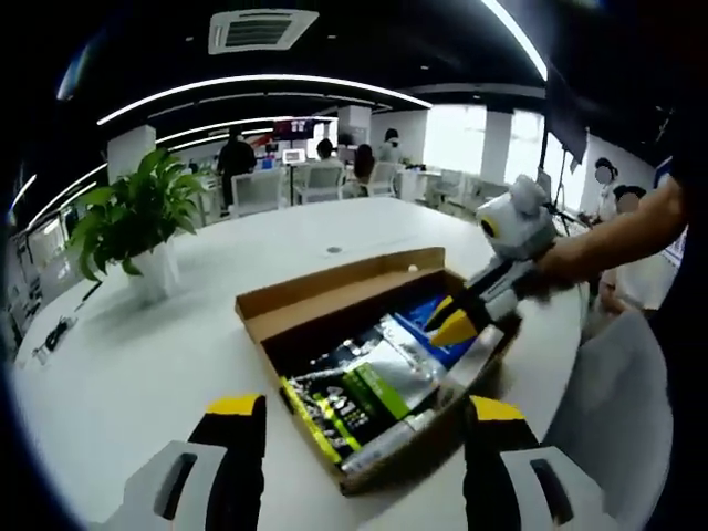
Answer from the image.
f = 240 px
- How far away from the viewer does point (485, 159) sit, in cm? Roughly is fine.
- Roughly 369 cm.
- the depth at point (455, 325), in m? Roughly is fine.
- Roughly 0.22 m.
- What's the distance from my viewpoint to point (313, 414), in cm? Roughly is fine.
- Roughly 20 cm.
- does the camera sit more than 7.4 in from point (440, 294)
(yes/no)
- Yes.
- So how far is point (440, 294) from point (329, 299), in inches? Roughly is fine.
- Roughly 7 in.
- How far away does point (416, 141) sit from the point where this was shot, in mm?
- Roughly 4683 mm.
